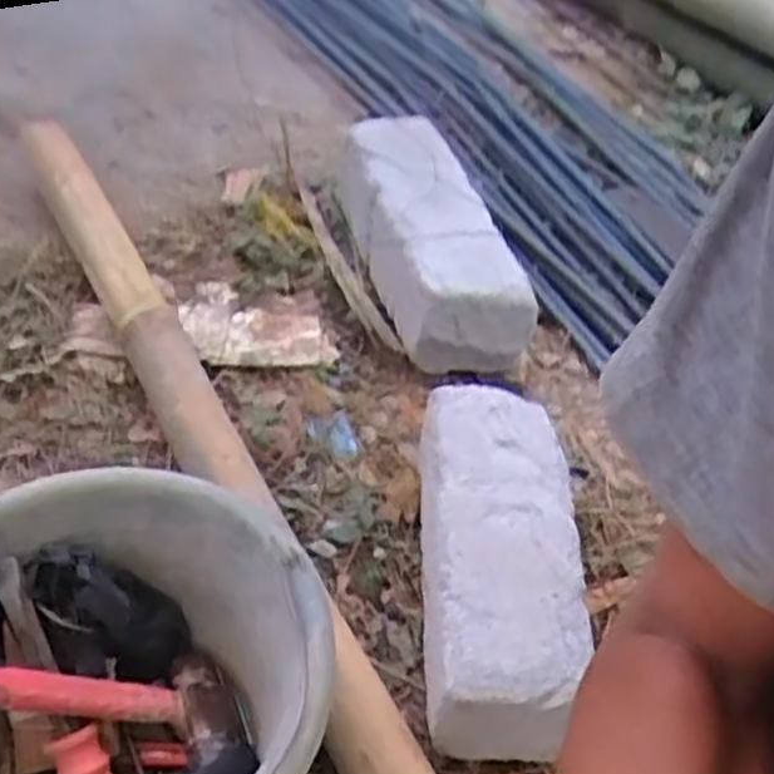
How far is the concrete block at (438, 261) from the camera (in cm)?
90.6
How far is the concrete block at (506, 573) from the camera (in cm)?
68.6
